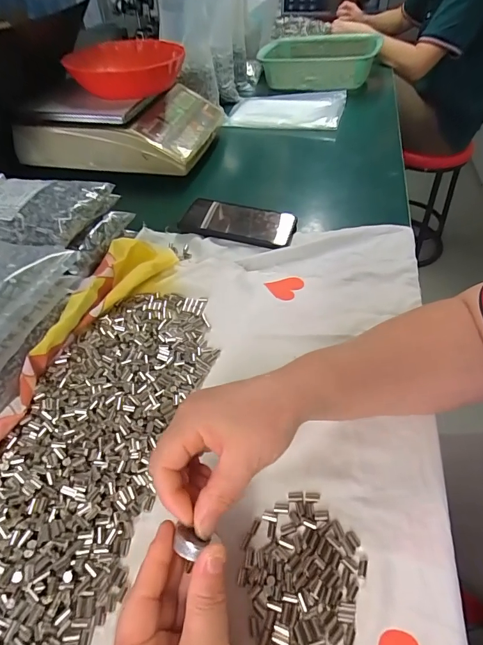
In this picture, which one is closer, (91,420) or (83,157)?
(91,420)

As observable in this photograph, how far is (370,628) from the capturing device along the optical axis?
0.797ft

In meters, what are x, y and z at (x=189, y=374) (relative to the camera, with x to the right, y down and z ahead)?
(-0.052, 0.052, 0.381)

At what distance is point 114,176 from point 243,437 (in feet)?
2.028

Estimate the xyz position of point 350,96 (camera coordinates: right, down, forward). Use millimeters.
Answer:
(260, -536, 900)

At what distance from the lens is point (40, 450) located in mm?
316

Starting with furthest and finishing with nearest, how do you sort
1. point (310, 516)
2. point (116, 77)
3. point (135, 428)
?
point (116, 77)
point (135, 428)
point (310, 516)

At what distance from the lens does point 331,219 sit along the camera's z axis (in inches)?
22.28

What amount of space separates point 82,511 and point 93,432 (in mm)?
63

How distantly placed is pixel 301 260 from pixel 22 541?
404mm

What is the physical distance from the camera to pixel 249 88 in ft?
3.379

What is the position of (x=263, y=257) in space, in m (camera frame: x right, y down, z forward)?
(0.029, -0.085, 0.502)

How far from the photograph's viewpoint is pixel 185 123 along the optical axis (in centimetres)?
72.0

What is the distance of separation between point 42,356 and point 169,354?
0.391 feet

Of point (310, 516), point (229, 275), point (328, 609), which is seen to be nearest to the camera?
point (328, 609)

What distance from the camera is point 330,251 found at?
510mm

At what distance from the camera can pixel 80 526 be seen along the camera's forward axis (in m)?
0.285

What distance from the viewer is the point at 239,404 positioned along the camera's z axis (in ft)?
0.803

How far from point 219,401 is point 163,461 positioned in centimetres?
4.8

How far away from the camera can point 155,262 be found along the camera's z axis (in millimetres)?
471

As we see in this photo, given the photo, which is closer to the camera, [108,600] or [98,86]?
[108,600]

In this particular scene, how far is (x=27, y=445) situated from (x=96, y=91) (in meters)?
0.621

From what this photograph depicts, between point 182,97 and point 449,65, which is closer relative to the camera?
point 182,97
